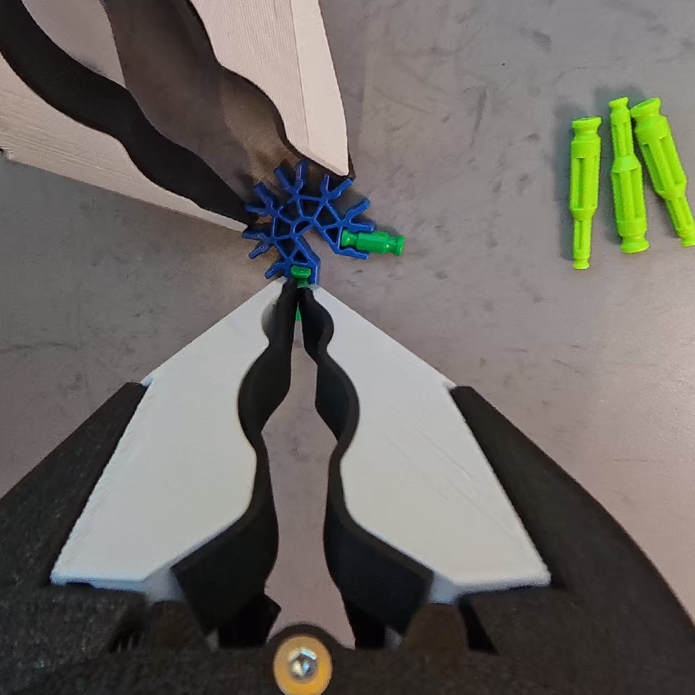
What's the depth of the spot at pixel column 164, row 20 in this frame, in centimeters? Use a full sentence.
In this image, the depth of the spot at pixel column 164, row 20 is roughly 13.1 cm.
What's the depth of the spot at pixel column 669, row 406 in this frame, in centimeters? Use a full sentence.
In this image, the depth of the spot at pixel column 669, row 406 is roughly 16.0 cm.
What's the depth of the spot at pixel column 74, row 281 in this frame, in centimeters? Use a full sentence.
In this image, the depth of the spot at pixel column 74, row 281 is roughly 16.9 cm.
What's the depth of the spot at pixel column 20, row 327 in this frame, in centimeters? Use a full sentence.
In this image, the depth of the spot at pixel column 20, row 327 is roughly 18.1 cm.
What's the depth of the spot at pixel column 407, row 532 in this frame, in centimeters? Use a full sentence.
In this image, the depth of the spot at pixel column 407, row 532 is roughly 7.1 cm.
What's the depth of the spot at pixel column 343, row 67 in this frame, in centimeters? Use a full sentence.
In this image, the depth of the spot at pixel column 343, row 67 is roughly 13.1 cm.
